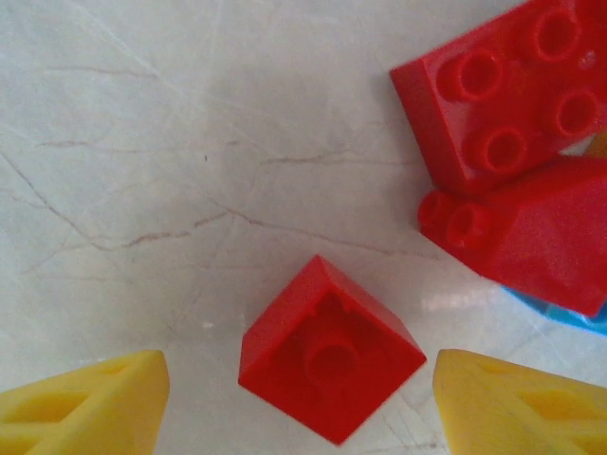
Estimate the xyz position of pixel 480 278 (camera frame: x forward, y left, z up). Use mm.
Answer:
(108, -53, -14)

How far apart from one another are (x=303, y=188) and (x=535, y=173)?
2.07 inches

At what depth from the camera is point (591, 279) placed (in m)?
0.075

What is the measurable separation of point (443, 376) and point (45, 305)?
104 millimetres

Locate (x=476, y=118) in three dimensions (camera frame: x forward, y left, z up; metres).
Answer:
(0.077, -0.037, 0.023)

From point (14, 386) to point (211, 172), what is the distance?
0.084 meters

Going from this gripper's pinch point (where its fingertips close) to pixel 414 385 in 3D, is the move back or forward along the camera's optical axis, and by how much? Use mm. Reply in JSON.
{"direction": "forward", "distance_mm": 23}

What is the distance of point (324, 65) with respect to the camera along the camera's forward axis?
89 millimetres

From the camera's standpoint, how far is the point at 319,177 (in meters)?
0.096

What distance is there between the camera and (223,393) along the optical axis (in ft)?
0.364

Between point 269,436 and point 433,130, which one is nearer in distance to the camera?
point 433,130

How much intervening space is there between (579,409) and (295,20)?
0.319 feet

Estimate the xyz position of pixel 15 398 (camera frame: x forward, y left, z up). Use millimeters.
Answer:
(66, 51, -31)

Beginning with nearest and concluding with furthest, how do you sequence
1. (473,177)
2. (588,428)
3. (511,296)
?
(588,428) → (473,177) → (511,296)

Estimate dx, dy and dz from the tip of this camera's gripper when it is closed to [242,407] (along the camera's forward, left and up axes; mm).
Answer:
(20, 18, -19)

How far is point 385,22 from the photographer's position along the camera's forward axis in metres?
0.087

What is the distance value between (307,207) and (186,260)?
0.035 meters

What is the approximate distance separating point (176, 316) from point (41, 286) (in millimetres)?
36

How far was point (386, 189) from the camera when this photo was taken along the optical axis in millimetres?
98

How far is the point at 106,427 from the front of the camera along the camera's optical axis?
65mm

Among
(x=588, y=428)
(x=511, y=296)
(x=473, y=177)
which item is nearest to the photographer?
(x=588, y=428)

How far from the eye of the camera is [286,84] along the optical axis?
0.089 m

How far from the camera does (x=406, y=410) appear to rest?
0.389 ft

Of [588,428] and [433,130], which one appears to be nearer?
[588,428]

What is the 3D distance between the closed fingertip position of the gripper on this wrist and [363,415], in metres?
0.018

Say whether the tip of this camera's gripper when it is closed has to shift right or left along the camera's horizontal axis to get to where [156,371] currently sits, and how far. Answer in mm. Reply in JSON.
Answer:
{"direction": "left", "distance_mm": 34}
